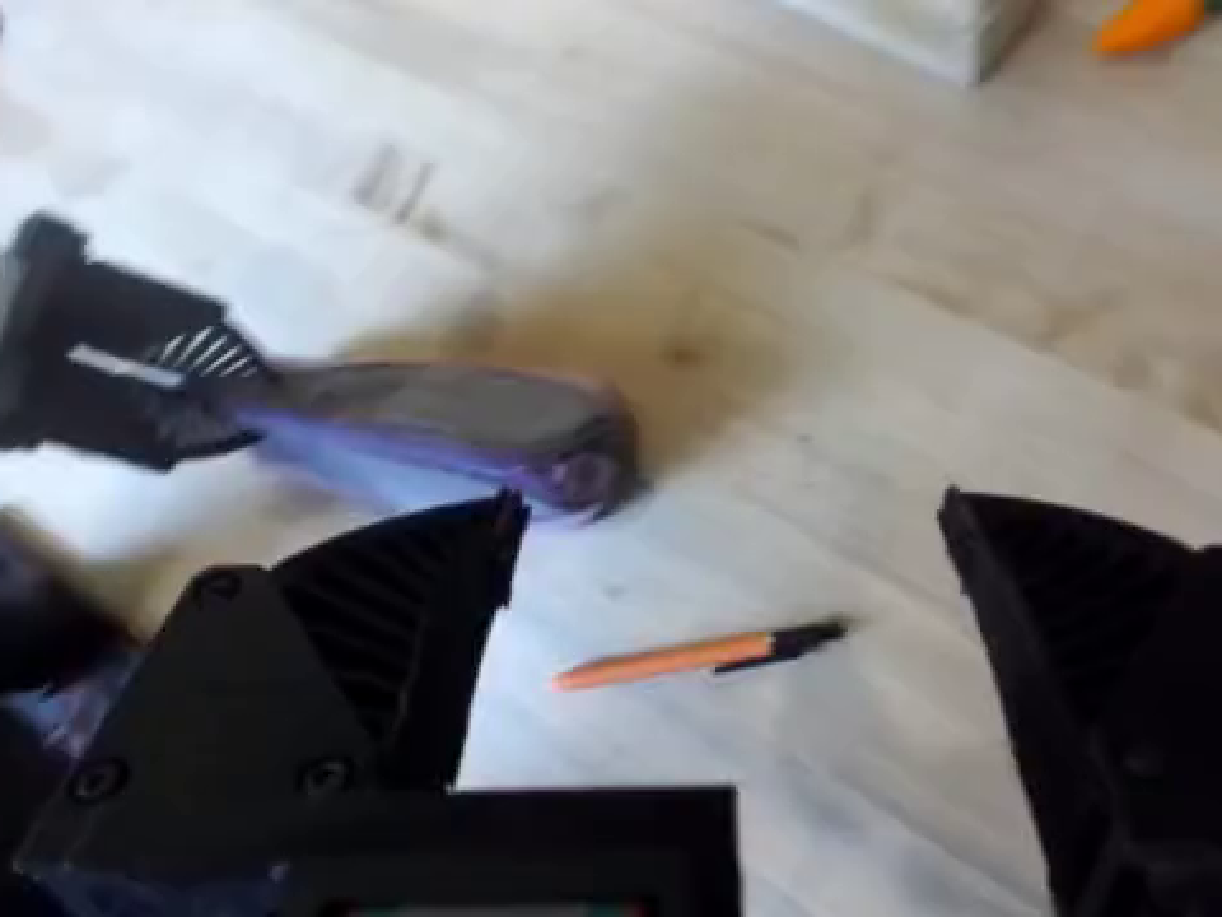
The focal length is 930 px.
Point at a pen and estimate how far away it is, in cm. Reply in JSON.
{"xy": [696, 661], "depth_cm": 44.8}
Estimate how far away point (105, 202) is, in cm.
60.3
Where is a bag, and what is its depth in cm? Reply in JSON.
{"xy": [439, 424], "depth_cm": 41.3}
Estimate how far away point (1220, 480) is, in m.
0.433
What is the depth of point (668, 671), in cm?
45.2
